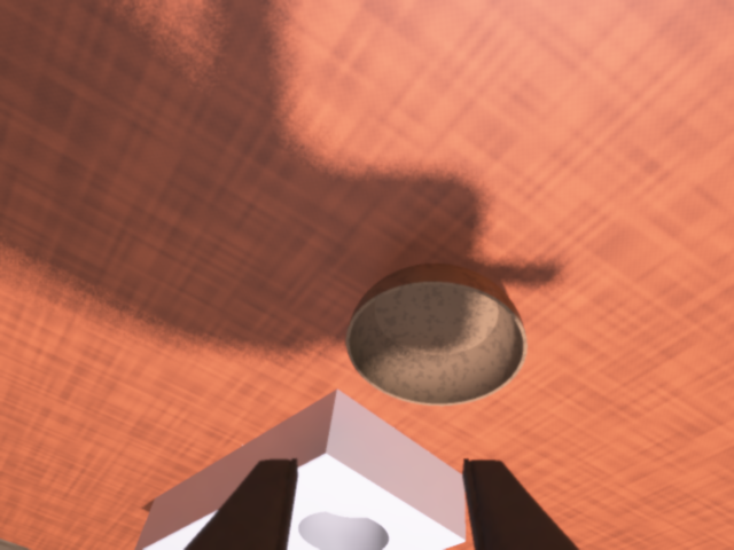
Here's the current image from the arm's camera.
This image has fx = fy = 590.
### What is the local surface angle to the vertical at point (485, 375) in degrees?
17

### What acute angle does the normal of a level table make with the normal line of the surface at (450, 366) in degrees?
54

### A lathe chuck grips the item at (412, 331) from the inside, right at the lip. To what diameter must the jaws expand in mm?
52

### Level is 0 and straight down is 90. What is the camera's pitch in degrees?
49

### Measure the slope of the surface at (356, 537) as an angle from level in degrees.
90

